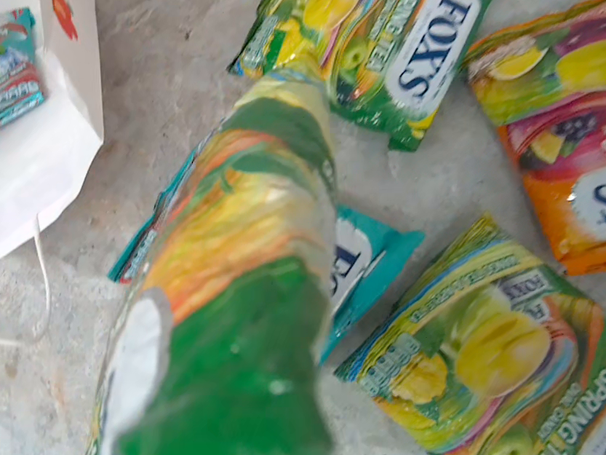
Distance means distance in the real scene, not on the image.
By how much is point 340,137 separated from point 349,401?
6.77 inches

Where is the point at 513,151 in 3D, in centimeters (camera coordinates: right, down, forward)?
(12.3, -4.6, 37.7)

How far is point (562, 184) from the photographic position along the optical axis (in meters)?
0.361

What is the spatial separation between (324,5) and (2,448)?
0.383m

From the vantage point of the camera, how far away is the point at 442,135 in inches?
15.70

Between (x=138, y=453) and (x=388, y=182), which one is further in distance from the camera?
(x=388, y=182)

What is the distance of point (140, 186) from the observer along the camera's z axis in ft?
1.219

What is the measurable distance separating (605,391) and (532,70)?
179 millimetres

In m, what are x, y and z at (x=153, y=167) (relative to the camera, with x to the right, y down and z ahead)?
(-0.117, -0.044, 0.378)

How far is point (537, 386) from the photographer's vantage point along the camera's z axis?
0.323 m

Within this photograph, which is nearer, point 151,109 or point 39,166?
point 39,166

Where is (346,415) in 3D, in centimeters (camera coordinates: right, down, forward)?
(2.2, 10.9, 33.8)

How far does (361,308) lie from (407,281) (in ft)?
0.186

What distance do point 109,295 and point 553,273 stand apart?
27.4 centimetres

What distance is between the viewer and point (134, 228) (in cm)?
36.1

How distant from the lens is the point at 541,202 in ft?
1.194

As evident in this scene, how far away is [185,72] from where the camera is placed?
40.5cm

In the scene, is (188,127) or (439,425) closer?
(439,425)

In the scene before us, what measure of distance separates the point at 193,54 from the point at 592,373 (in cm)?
32.3

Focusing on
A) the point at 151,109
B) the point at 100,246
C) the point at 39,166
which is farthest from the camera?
the point at 151,109

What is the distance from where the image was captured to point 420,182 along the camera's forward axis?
387 mm

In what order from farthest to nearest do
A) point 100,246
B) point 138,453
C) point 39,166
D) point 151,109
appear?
point 151,109
point 100,246
point 39,166
point 138,453

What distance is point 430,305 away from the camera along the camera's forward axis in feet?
1.087
